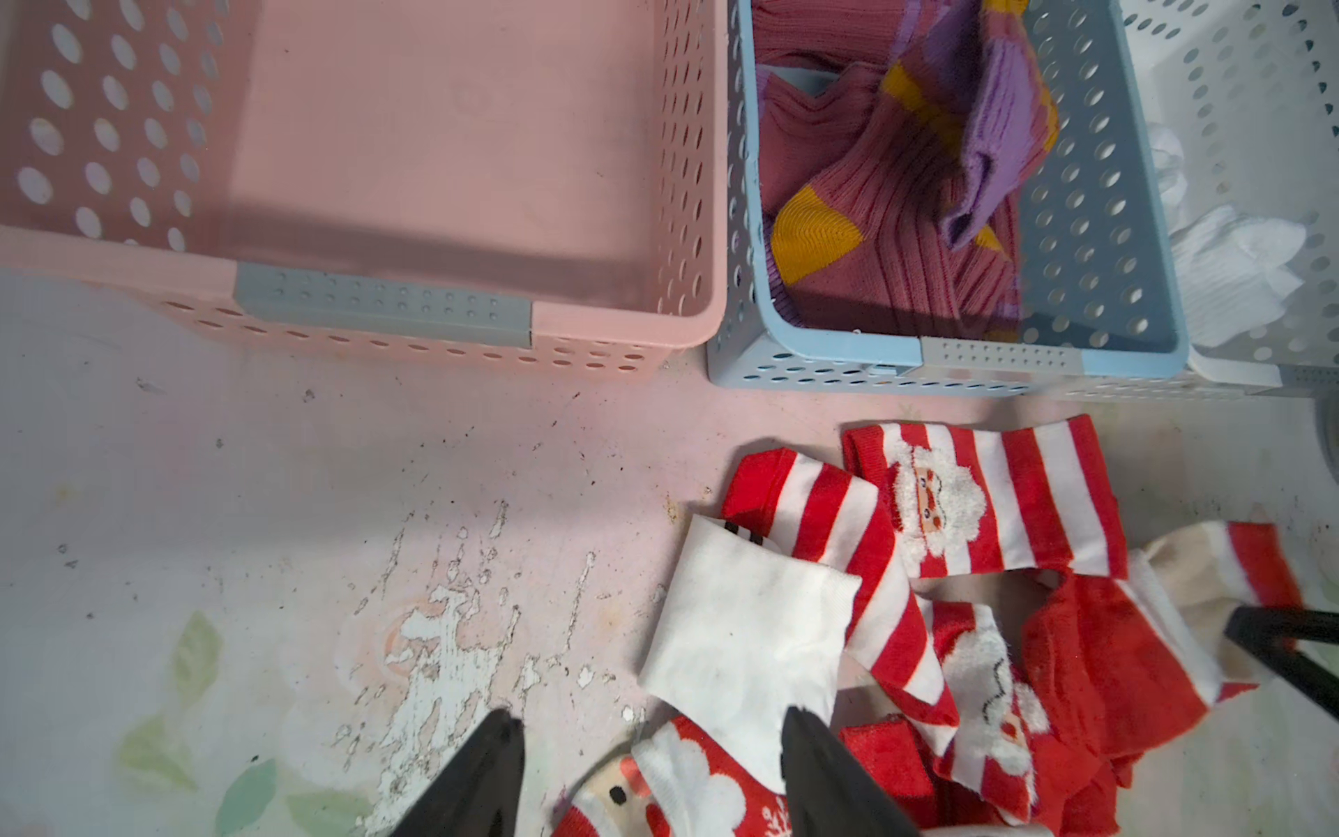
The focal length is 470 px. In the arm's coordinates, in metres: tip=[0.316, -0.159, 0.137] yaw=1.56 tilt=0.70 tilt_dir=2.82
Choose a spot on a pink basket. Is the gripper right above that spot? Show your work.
Pink basket: at (397, 146)
Going straight down, the gripper lands at: (585, 618)
Offset right in the picture ≈ -0.097 m
Offset up in the picture ≈ 0.209 m
Picture right, in the arm's axes = (cos(yaw), sin(yaw)) = (cos(1.56), sin(1.56)) = (0.011, 1.000)
Picture up, in the arm's axes = (-sin(yaw), cos(yaw)) = (-1.000, 0.011)
Move = offset right × picture right + offset up × picture up = -0.097 × (0.011, 1.000) + 0.209 × (-1.000, 0.011) = (-0.210, -0.095) m
New position = tip + move = (0.316, -0.159) + (-0.210, -0.095) = (0.106, -0.254) m
Length of the move = √((-0.210)² + (-0.095)²) = 0.230 m
Lined up (within 0.02 m)? 0.230 ≥ 0.02, so no
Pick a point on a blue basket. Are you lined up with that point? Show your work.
Blue basket: at (1104, 323)
Going straight down, the gripper lands at: (585, 618)
Offset right in the picture ≈ 0.250 m
Offset up in the picture ≈ 0.133 m
Picture right, in the arm's axes = (cos(yaw), sin(yaw)) = (cos(1.56), sin(1.56)) = (0.011, 1.000)
Picture up, in the arm's axes = (-sin(yaw), cos(yaw)) = (-1.000, 0.011)
Move = offset right × picture right + offset up × picture up = 0.250 × (0.011, 1.000) + 0.133 × (-1.000, 0.011) = (-0.130, 0.251) m
New position = tip + move = (0.316, -0.159) + (-0.130, 0.251) = (0.186, 0.092) m
Length of the move = √((-0.130)² + 0.251²) = 0.283 m
Lined up (within 0.02 m)? 0.283 ≥ 0.02, so no
